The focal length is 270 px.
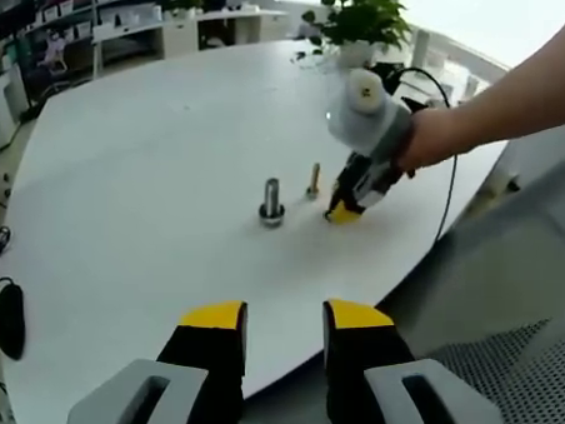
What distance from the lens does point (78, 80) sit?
292.7 cm

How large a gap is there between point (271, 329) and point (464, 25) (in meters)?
2.72

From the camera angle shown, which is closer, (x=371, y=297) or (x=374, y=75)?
(x=374, y=75)

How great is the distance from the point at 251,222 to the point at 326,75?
677 mm

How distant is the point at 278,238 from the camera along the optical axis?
13.58 inches

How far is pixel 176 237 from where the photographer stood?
0.34 meters

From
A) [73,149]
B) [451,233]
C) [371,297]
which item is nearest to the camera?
[371,297]

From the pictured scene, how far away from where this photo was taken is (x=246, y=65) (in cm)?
84.2

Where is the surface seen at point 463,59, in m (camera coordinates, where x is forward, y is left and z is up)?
(1.665, -1.635, 1.308)

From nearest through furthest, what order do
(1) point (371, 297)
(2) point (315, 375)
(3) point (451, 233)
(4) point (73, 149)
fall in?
(2) point (315, 375) → (1) point (371, 297) → (3) point (451, 233) → (4) point (73, 149)

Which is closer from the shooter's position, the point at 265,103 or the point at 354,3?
the point at 265,103

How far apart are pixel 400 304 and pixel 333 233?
13.2 centimetres

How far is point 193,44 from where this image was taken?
2432mm

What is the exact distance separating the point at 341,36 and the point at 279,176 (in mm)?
719

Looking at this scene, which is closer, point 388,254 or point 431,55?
point 388,254

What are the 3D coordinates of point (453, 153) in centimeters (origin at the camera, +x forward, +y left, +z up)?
(23.1, -17.9, 5.7)

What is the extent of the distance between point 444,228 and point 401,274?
127 mm

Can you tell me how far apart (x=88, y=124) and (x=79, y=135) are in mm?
58

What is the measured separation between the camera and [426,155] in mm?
239

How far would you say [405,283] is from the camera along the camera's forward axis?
0.30 m

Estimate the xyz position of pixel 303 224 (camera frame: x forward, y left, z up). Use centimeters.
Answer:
(36.4, -2.8, -1.7)

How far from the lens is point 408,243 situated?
347 mm

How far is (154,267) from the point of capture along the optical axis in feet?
0.99
